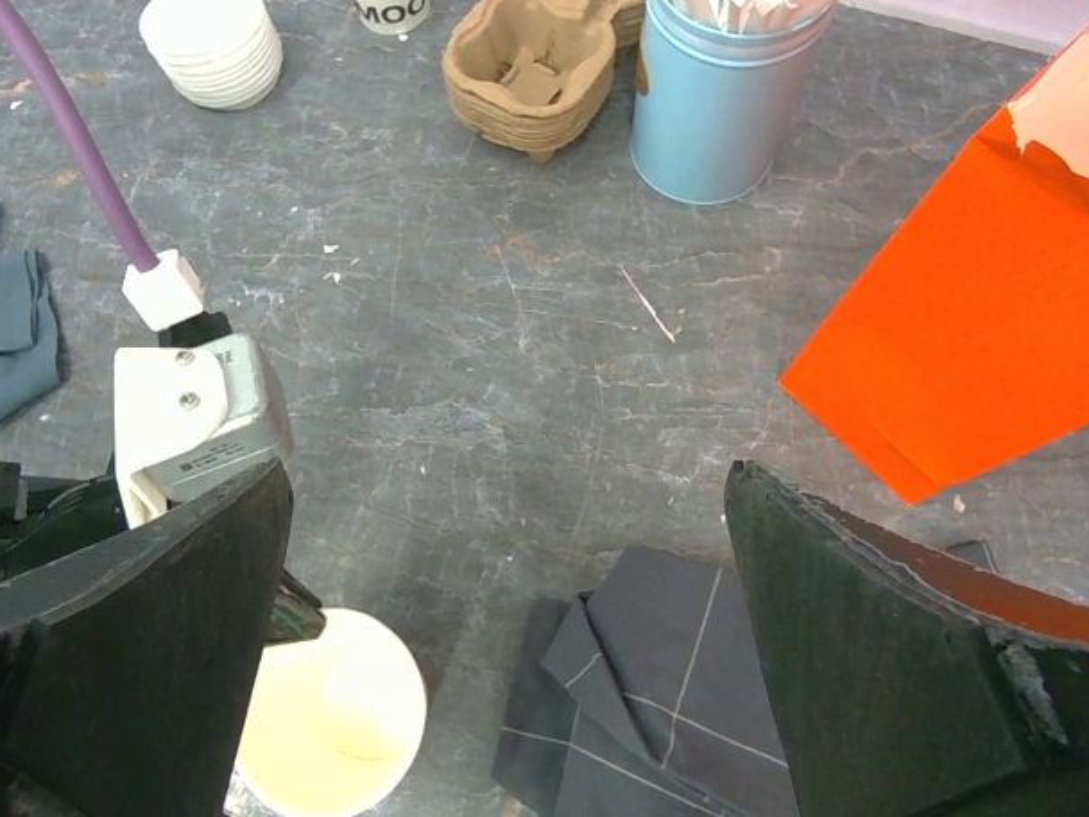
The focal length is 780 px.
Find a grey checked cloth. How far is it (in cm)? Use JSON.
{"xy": [636, 722], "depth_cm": 38.8}
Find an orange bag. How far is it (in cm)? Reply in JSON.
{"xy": [1068, 283], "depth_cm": 28.4}
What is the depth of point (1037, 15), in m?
0.597
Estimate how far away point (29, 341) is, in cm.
54.2
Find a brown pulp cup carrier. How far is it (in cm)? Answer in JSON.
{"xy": [547, 27], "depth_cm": 54.6}
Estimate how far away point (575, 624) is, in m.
0.432
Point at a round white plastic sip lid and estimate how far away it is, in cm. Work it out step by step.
Location: (203, 15)
Opposite edges: (140, 22), (264, 8)
Span in the image = √((264 - 140)² + (22 - 8)²) = 125 px
Actual span ≈ 9.4 cm
Depth = focal length · actual span / span in the image = 780 · 9.4 / 125 = 58.7 cm
